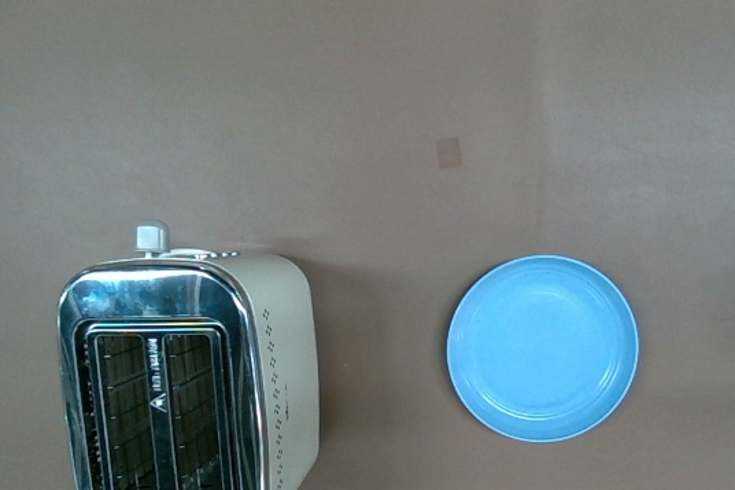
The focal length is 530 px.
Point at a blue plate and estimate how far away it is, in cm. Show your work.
Pixel: (543, 346)
Opposite edges: (447, 348), (638, 348)
Size in pixels = 638 - 447 = 191 px
True size ≈ 19.9 cm
Depth = focal length * true size / size in pixels = 530 * 19.9 / 191 = 55.2 cm
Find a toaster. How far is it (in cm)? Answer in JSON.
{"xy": [187, 346], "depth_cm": 41.8}
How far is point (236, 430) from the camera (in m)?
0.41
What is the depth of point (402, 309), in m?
0.57
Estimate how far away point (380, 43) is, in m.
0.53
